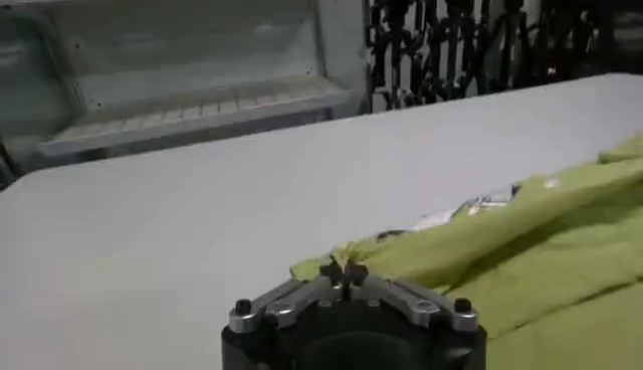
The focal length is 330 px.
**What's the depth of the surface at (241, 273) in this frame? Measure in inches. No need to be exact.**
The surface at (241, 273) sits about 11 inches away.

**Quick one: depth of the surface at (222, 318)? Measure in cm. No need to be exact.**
About 24 centimeters.

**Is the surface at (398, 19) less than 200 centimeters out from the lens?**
yes

